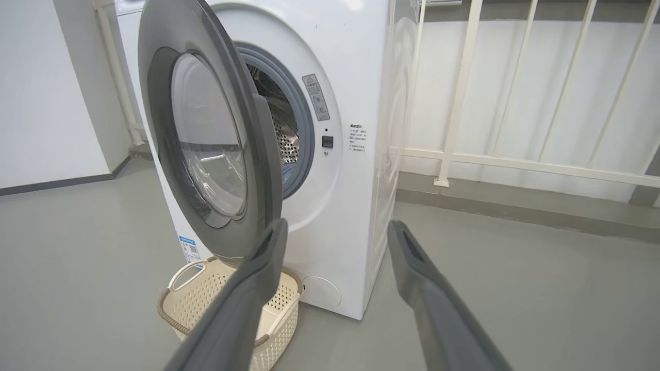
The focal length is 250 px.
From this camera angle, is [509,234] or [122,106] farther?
[122,106]

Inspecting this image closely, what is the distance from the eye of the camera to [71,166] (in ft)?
4.286

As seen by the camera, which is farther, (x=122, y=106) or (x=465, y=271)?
(x=122, y=106)

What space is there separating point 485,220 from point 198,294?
1.097 m

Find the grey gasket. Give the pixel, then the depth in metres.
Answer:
(303, 134), 0.467 metres

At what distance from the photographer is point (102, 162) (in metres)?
1.360

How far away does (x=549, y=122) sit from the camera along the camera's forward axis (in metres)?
0.980

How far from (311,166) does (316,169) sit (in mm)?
13

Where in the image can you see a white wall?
(51,102)

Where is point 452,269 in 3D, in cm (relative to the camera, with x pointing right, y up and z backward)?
(38.8, -26.5, -79.0)

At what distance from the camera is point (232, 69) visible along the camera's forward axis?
0.902ft

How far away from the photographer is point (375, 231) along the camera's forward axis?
21.89 inches

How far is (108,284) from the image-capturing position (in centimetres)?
71.9

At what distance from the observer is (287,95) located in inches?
17.72

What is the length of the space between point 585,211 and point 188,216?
145.1 centimetres

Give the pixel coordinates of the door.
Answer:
(206, 144)

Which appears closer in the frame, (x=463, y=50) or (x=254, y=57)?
(x=254, y=57)

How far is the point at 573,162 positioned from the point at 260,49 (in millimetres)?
1259

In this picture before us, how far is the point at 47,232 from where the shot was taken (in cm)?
96.1

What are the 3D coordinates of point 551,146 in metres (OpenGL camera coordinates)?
(0.909, 0.159, -1.006)
